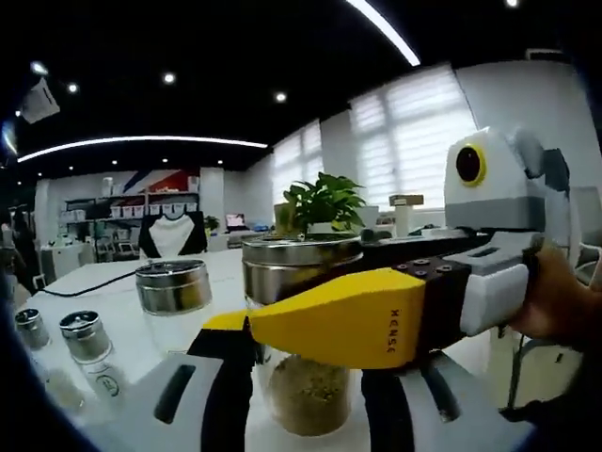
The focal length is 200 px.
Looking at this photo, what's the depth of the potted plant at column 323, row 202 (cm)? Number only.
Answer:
84.0
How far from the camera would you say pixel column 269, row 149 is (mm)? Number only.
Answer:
4446
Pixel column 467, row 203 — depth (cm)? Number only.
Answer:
9.7
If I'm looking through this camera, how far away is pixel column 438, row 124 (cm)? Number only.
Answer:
168.6
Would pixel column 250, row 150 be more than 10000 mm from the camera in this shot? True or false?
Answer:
false
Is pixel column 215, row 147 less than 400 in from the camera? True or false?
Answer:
true
